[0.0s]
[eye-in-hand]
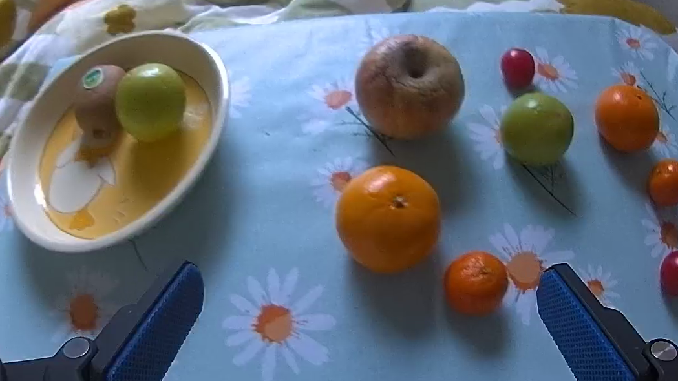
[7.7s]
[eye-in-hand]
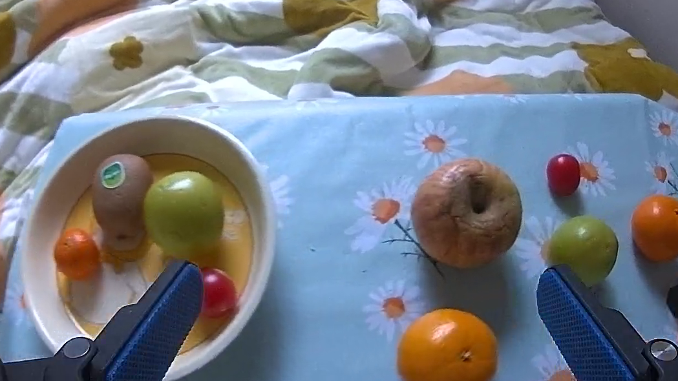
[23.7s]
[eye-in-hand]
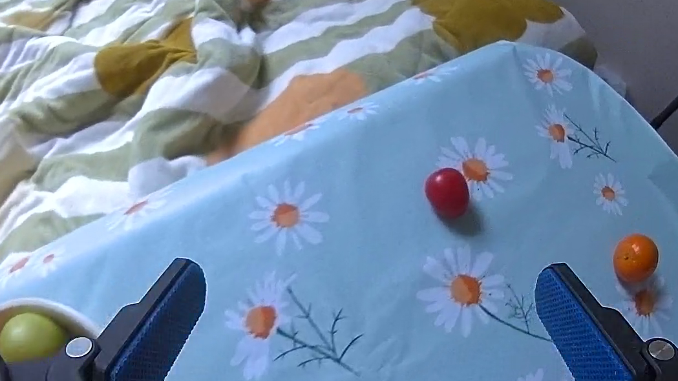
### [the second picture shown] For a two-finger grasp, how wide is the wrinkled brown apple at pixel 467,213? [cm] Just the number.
6.9

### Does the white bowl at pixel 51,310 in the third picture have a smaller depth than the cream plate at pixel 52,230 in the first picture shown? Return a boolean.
true

